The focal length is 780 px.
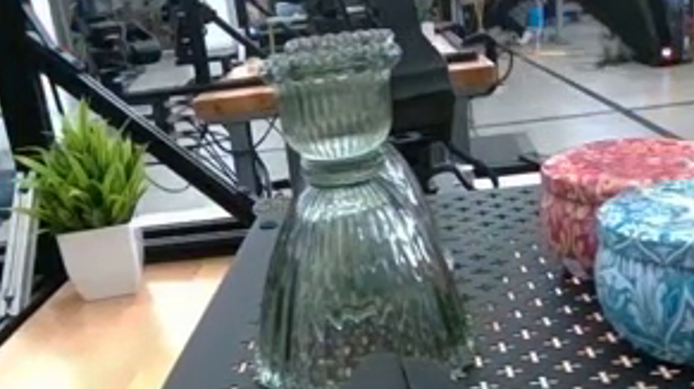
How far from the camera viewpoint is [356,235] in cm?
20.9

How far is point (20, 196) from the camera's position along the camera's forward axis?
0.676 m

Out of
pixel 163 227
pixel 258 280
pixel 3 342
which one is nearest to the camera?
pixel 258 280

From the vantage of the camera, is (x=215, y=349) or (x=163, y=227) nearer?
(x=215, y=349)

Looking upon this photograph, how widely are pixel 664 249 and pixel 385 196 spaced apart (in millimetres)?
73

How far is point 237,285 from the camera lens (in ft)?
0.973

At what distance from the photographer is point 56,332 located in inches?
24.40

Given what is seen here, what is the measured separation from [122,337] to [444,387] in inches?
21.36

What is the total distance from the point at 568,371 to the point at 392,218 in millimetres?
63

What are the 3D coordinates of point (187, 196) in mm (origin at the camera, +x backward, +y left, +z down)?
(-854, 176, 4)

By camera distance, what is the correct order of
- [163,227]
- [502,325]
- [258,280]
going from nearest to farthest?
[502,325]
[258,280]
[163,227]

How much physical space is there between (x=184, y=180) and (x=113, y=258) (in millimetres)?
160

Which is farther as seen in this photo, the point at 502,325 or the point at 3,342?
the point at 3,342

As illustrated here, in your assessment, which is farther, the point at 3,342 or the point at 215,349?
the point at 3,342

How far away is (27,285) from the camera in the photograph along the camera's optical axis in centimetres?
67.1

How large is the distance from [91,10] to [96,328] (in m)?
3.134

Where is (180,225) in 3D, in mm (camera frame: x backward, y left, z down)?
(-806, 174, 34)

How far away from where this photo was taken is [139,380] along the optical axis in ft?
1.704

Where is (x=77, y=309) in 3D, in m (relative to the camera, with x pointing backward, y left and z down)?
(-0.663, 0.235, 0.100)

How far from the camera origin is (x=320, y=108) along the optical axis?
0.675 ft

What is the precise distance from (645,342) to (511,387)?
3.9cm

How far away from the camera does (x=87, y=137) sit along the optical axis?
0.664 metres

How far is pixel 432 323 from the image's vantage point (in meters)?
0.211
